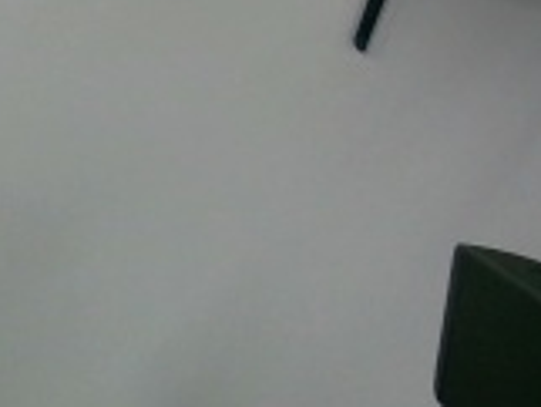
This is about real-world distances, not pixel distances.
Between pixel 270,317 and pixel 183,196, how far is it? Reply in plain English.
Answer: Roughly 1.8 inches.
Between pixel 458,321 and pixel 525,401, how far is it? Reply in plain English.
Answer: Roughly 0.6 inches.
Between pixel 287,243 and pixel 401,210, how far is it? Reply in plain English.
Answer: Roughly 1.5 inches.
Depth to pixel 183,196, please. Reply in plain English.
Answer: It's about 8.2 inches away.
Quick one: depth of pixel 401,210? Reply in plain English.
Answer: Its depth is about 8.8 inches.
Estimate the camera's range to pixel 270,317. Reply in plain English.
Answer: That's 7.4 inches.
